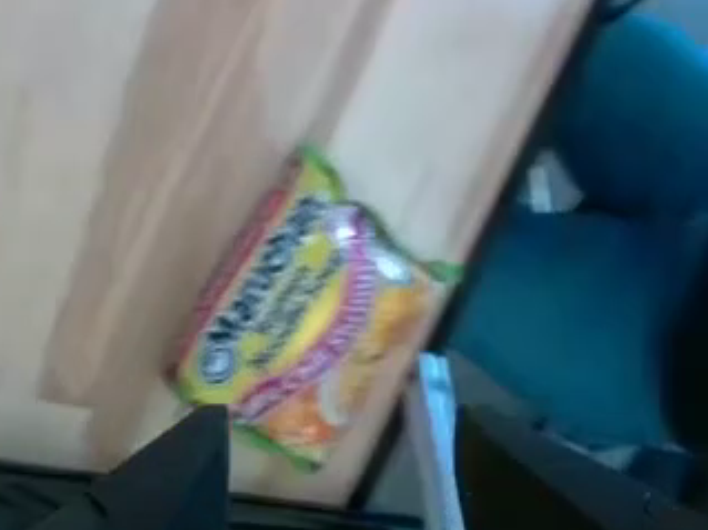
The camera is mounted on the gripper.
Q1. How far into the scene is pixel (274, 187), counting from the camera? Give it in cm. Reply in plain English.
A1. The depth of pixel (274, 187) is 33.9 cm.

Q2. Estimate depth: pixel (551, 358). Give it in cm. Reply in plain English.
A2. Along the camera's viewing axis, pixel (551, 358) is 64.4 cm out.

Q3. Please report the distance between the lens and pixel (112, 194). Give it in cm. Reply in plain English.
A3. In camera coordinates, pixel (112, 194) has a depth of 29.0 cm.

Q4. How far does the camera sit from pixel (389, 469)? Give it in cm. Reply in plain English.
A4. The depth of pixel (389, 469) is 42.2 cm.

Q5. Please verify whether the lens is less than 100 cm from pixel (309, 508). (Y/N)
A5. Y

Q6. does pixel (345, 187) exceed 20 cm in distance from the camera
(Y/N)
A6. Y

